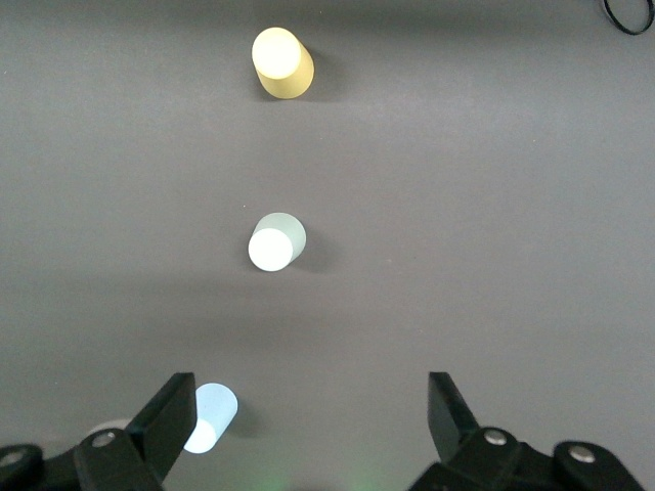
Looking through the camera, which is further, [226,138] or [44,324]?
[44,324]

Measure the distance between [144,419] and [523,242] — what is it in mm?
574

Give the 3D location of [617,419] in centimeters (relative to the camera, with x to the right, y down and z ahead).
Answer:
(46.2, 27.8, 63.1)

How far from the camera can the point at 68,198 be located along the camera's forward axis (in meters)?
0.58

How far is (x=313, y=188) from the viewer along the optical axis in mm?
571

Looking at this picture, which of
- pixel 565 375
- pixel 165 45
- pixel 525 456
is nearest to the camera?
pixel 525 456

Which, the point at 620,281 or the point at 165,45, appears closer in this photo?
the point at 165,45

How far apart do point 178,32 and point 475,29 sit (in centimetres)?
39.9

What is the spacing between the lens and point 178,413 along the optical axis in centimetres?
13.5

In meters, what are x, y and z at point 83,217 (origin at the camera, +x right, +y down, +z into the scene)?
(-0.370, -0.045, 0.589)

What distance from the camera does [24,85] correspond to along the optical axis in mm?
553

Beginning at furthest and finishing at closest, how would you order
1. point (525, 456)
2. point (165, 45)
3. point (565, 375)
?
point (565, 375), point (165, 45), point (525, 456)

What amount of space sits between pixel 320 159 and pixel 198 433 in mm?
425

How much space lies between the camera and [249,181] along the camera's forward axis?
0.57 meters

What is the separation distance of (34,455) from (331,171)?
0.50 meters

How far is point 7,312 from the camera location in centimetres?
62.3

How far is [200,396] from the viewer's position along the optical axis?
61.4 centimetres

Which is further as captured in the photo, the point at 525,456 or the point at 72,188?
the point at 72,188

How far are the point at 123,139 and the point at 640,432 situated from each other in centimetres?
91.9

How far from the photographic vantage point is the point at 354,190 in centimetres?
56.9

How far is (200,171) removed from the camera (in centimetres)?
57.0

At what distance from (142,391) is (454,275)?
1.750ft

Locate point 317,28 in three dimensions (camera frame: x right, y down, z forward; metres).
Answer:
(-0.017, -0.293, 0.527)
